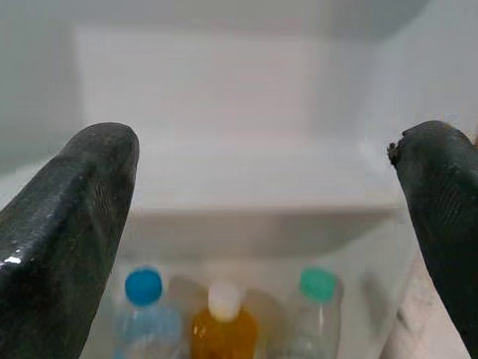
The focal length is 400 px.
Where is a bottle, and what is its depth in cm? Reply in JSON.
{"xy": [223, 327], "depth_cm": 33.6}
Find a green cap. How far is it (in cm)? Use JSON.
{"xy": [318, 283], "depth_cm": 33.7}
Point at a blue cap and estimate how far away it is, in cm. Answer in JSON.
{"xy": [144, 287], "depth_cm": 31.2}
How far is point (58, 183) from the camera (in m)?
0.068
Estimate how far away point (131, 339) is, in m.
0.318
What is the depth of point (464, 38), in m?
0.218
